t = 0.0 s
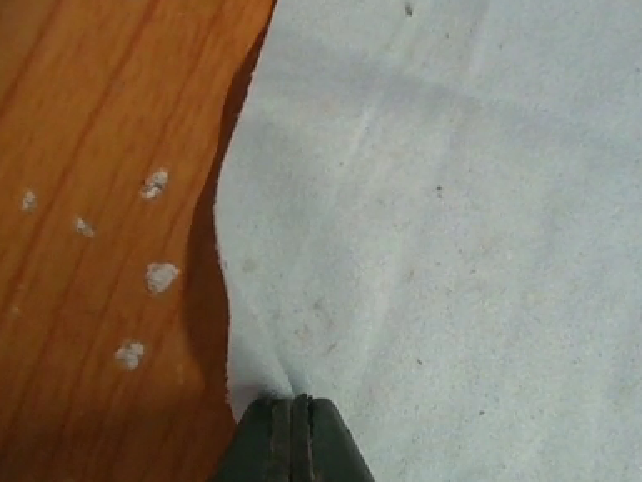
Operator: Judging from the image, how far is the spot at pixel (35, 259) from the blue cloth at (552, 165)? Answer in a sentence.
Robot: Measured point to point, the spot at pixel (35, 259) and the blue cloth at (552, 165) are 0.081 m apart.
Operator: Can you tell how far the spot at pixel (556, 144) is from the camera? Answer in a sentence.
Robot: In this image, the depth of the spot at pixel (556, 144) is roughly 0.106 m.
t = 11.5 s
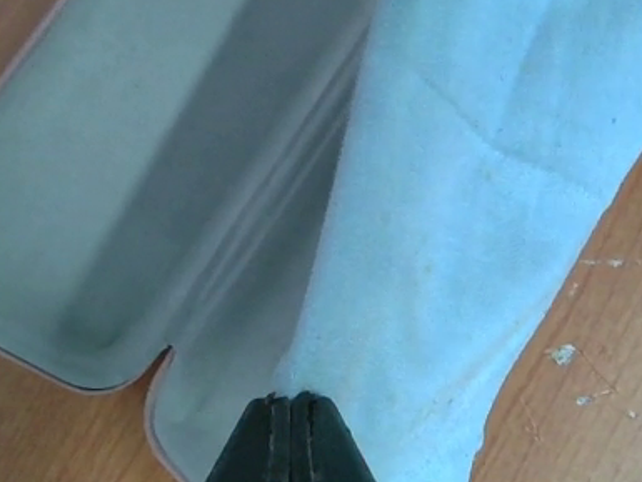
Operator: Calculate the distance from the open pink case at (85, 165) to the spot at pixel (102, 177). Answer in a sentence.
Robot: As the crow flies, the open pink case at (85, 165) to the spot at pixel (102, 177) is 0.005 m.
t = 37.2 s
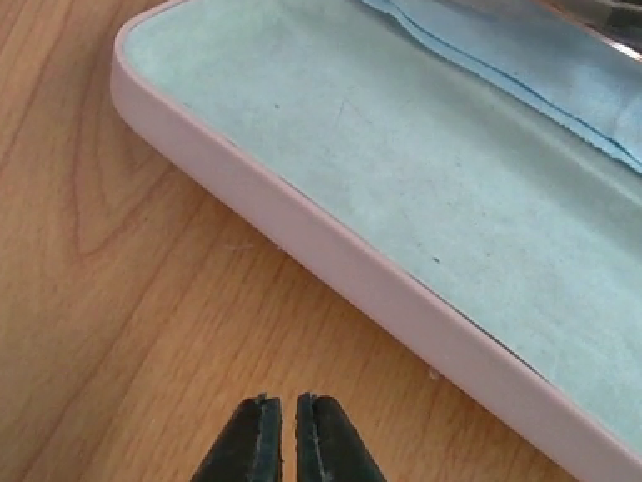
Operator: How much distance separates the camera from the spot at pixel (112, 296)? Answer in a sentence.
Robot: The spot at pixel (112, 296) has a depth from the camera of 0.154 m.
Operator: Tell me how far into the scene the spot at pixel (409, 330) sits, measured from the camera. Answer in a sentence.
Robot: The distance between the lens and the spot at pixel (409, 330) is 0.118 m.
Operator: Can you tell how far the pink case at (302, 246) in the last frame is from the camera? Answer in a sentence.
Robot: The distance from the camera to the pink case at (302, 246) in the last frame is 0.121 m.
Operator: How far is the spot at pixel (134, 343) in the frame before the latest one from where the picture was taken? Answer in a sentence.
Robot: The spot at pixel (134, 343) in the frame before the latest one sits 0.169 m from the camera.
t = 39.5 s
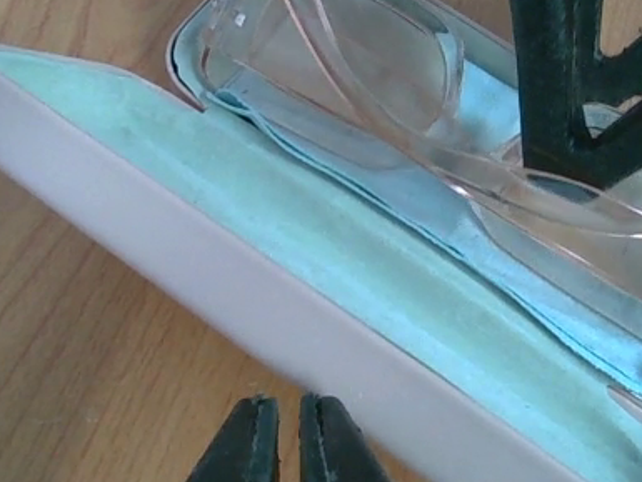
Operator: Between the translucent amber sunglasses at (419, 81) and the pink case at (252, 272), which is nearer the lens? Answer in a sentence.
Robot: Of the pink case at (252, 272) and the translucent amber sunglasses at (419, 81), the shallower in depth is the pink case.
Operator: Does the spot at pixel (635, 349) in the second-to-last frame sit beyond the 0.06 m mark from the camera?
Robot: yes
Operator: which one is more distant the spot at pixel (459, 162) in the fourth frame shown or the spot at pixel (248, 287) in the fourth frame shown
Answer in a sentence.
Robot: Out of the spot at pixel (459, 162) in the fourth frame shown and the spot at pixel (248, 287) in the fourth frame shown, the one further from the camera is the spot at pixel (459, 162) in the fourth frame shown.
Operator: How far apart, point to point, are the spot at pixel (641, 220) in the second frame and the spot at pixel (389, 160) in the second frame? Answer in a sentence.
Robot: Between the spot at pixel (641, 220) in the second frame and the spot at pixel (389, 160) in the second frame, the distance is 0.098 m.
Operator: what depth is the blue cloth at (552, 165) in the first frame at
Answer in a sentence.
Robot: The image puts the blue cloth at (552, 165) in the first frame at a depth of 0.106 m.
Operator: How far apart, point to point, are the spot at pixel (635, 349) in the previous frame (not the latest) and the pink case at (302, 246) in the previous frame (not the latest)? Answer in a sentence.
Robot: The direct distance between the spot at pixel (635, 349) in the previous frame (not the latest) and the pink case at (302, 246) in the previous frame (not the latest) works out to 0.072 m.
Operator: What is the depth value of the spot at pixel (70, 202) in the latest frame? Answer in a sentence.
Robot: In camera coordinates, the spot at pixel (70, 202) in the latest frame has a depth of 0.105 m.
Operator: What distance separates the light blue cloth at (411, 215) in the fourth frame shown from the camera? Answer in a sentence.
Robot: The camera is separated from the light blue cloth at (411, 215) in the fourth frame shown by 0.166 m.
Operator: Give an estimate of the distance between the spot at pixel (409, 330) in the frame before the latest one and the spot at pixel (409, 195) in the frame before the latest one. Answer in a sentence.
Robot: The straight-line distance between the spot at pixel (409, 330) in the frame before the latest one and the spot at pixel (409, 195) in the frame before the latest one is 0.036 m.
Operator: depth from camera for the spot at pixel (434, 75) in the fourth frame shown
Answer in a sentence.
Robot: The distance from the camera to the spot at pixel (434, 75) in the fourth frame shown is 0.185 m.
